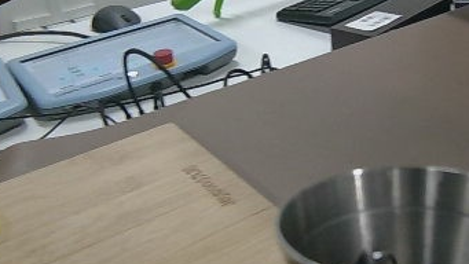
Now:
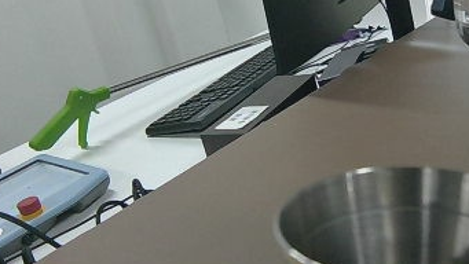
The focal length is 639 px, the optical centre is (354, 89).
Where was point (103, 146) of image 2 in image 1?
[235, 19]
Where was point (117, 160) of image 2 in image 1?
[246, 35]
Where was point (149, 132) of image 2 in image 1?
[279, 16]
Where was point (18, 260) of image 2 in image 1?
[149, 102]
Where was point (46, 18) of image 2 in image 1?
out of view
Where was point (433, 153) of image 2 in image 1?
out of view
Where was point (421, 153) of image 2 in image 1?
out of view
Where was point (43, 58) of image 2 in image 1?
out of view
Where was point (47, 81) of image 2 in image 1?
out of view
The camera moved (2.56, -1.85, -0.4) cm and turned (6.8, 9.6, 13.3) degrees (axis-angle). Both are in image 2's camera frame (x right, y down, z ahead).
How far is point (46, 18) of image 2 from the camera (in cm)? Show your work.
Same point in image 1: out of view, so can't triangulate
Depth by eye: about 256.7 cm
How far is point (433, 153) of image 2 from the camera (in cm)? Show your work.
Same point in image 1: out of view, so can't triangulate
Depth by eye: about 65.7 cm
